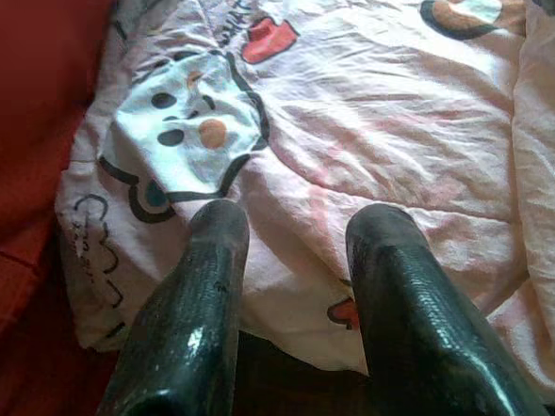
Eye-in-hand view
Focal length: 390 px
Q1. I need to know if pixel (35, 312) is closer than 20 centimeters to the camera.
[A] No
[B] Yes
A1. A

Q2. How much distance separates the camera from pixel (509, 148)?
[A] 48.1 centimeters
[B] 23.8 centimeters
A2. B

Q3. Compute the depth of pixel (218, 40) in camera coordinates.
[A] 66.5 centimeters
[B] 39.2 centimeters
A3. B

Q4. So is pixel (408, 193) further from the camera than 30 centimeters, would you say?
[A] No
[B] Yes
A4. A

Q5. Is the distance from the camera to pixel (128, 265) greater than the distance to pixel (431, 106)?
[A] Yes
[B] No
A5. A

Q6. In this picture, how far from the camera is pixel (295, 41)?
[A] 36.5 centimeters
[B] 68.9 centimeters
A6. A

